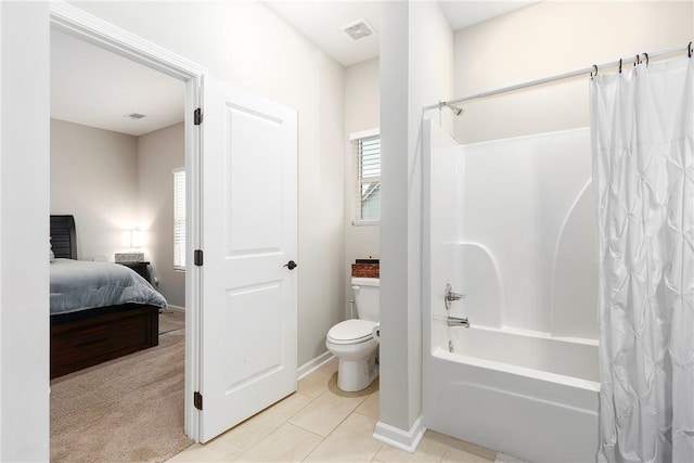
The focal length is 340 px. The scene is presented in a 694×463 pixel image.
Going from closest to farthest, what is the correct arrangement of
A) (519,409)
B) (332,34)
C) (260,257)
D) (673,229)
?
(673,229) < (519,409) < (260,257) < (332,34)

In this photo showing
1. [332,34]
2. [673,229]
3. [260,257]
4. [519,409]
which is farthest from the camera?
[332,34]

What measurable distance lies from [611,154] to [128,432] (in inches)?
116

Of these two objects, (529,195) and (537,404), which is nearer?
(537,404)

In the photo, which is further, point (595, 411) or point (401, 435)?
point (401, 435)

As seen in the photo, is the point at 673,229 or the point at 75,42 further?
the point at 75,42

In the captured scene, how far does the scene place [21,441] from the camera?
12.6 inches

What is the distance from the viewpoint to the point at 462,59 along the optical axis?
277 centimetres

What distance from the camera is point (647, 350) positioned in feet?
4.71

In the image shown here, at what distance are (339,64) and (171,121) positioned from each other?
292 cm

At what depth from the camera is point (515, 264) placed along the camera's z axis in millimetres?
2387

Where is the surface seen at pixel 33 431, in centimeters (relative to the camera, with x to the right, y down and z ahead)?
(-30, 19, 33)

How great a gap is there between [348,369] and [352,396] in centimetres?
18

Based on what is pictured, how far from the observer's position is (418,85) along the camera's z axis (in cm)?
196

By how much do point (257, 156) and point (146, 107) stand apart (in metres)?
3.04

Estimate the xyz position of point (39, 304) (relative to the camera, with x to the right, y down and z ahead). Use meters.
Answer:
(-0.30, 0.07, 0.33)

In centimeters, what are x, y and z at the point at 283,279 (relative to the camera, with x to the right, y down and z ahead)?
(-44, 33, 238)

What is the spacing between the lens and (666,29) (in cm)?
208

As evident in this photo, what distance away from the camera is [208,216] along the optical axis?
74.2 inches

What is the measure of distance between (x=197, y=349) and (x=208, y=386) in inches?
8.4

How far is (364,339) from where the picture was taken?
2.35 meters

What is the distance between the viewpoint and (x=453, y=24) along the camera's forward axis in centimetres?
273

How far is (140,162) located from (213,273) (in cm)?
455
